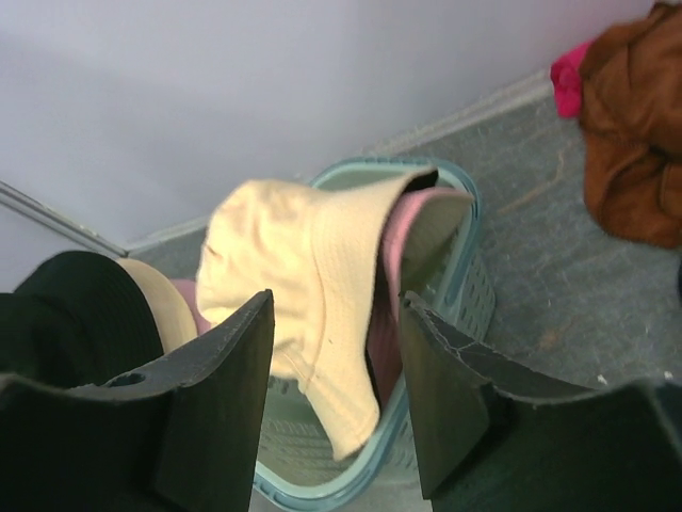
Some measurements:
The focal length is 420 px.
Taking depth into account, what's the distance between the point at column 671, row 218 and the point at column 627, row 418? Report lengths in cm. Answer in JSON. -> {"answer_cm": 46.4}
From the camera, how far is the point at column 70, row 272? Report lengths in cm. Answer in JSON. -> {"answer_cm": 44.2}
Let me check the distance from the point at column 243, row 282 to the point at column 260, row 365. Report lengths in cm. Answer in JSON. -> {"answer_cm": 17.9}
